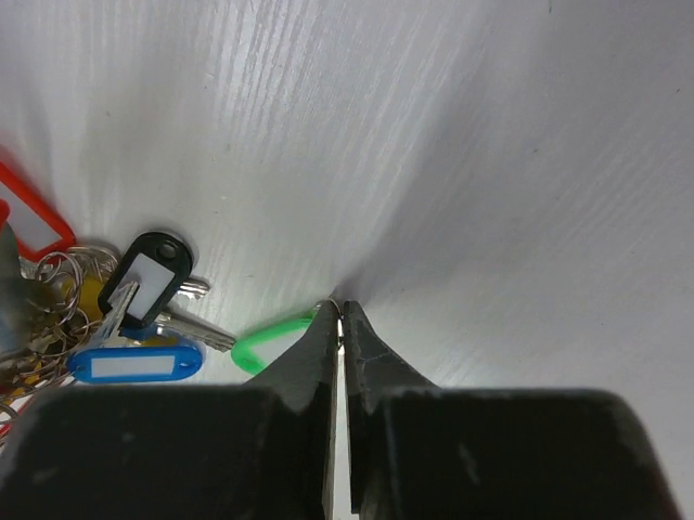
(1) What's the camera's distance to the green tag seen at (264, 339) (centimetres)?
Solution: Around 16.7 cm.
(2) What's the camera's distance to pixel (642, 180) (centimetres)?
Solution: Around 11.3 cm.
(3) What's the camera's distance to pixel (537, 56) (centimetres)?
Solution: Around 10.1 cm.
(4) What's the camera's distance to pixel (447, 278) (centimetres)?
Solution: Around 14.0 cm.
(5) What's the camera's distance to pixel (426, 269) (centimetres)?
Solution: Around 13.9 cm.
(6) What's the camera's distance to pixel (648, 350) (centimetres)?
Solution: Around 14.3 cm.
